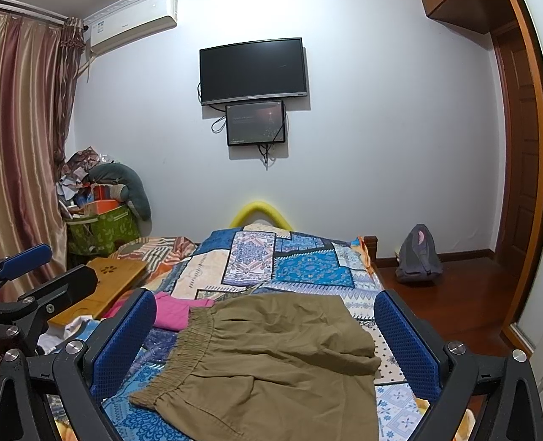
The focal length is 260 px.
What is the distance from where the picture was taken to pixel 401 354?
0.086 m

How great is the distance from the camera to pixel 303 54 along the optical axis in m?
1.555

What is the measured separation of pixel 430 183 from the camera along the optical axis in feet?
5.651

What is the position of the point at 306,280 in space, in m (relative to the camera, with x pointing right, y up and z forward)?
(0.100, -0.172, 0.735)

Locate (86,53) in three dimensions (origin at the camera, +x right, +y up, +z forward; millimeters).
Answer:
(-1738, 1598, 1627)

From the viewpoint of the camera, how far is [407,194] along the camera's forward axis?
1.763 m

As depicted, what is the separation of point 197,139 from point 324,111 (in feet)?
3.041

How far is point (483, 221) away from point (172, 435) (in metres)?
2.528

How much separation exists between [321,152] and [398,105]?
69.6 centimetres

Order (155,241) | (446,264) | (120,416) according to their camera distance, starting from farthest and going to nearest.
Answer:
(446,264) → (155,241) → (120,416)

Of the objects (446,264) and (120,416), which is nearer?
(120,416)

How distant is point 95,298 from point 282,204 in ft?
4.523

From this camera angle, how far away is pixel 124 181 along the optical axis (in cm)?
176.6

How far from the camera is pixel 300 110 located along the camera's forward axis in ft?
5.515

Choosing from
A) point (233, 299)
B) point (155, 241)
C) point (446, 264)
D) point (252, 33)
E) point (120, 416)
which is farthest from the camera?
point (446, 264)

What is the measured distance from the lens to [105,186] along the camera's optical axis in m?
1.715

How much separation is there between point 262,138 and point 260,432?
5.424 ft

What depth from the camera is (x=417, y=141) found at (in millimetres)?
1649

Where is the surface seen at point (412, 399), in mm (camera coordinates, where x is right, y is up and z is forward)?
(255, -317, 332)

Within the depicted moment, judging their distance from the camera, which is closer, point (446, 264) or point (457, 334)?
point (457, 334)

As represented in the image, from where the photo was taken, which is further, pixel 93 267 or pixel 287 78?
pixel 287 78

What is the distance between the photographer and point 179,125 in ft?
5.836

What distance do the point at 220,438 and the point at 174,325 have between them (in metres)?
0.404
